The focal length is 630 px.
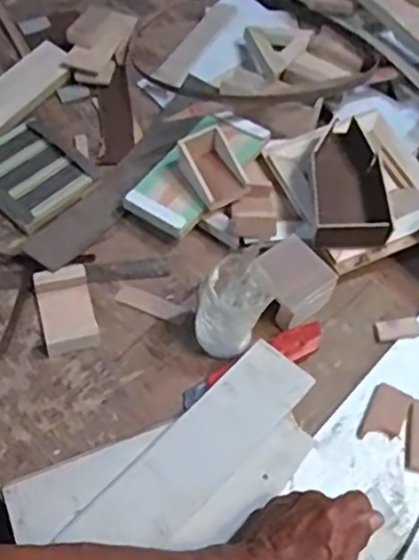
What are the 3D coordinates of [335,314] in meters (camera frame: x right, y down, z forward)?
(0.130, 0.035, 0.660)

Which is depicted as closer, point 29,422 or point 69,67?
point 29,422

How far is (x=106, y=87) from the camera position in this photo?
79.3cm

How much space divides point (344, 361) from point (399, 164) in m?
0.234

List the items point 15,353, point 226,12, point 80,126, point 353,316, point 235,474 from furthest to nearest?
point 226,12, point 80,126, point 353,316, point 15,353, point 235,474

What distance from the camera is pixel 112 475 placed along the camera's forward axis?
1.757ft

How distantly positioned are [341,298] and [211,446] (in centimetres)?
22.0

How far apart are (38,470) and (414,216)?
0.442m

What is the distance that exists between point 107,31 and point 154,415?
0.505 m

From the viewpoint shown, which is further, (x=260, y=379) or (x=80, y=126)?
(x=80, y=126)

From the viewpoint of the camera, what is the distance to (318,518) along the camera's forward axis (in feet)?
1.509

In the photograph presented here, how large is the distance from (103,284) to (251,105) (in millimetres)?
267

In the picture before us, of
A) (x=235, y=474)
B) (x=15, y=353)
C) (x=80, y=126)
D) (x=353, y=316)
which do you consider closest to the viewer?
(x=235, y=474)

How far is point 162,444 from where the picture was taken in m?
0.552

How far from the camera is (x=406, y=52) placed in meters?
0.807

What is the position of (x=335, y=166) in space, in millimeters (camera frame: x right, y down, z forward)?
(136, -121, 690)

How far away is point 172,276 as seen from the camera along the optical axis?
66.4 centimetres

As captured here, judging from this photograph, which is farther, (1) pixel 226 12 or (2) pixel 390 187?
(1) pixel 226 12

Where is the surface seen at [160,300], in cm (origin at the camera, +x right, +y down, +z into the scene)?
(-5.0, 2.1, 64.2)

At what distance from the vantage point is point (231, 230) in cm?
67.0

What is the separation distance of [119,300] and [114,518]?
0.697 ft

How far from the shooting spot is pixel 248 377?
58.4 cm

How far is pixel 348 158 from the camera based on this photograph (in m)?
0.691
